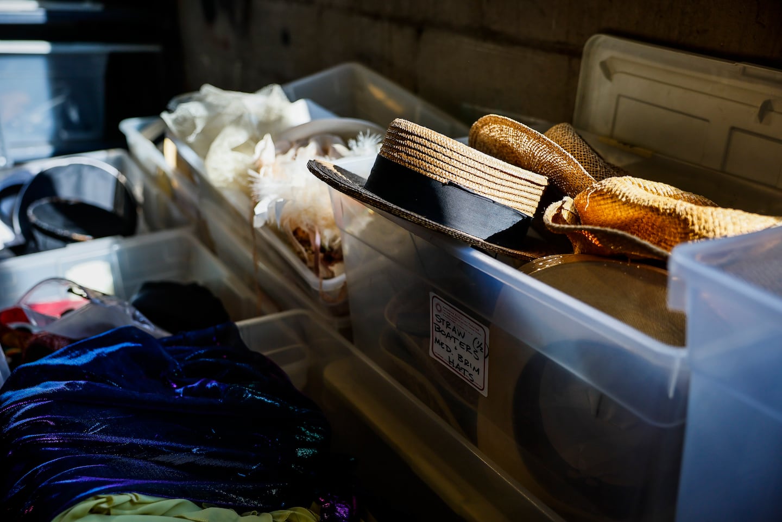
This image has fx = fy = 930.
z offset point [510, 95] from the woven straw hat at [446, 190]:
519 mm
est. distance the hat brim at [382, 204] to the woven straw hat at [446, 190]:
72 mm
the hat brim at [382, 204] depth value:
1035 mm
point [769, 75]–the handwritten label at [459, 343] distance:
492 mm
